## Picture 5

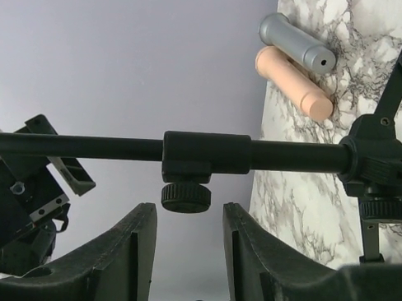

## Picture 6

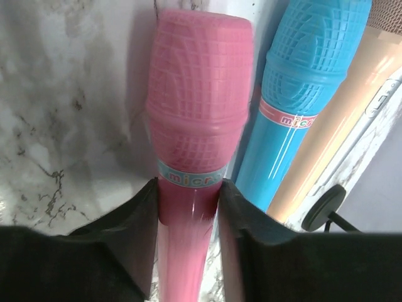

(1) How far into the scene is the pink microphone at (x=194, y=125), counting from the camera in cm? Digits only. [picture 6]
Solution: 9.3
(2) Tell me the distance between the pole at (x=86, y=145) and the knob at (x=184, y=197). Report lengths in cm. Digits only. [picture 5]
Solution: 5.3
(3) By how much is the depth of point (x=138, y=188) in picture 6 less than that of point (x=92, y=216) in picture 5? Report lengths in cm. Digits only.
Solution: 65.1
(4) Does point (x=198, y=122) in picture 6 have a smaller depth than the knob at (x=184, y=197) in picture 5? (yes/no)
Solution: Yes
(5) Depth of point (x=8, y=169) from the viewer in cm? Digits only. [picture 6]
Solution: 10.0
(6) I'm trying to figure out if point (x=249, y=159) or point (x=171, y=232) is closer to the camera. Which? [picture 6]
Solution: point (x=171, y=232)
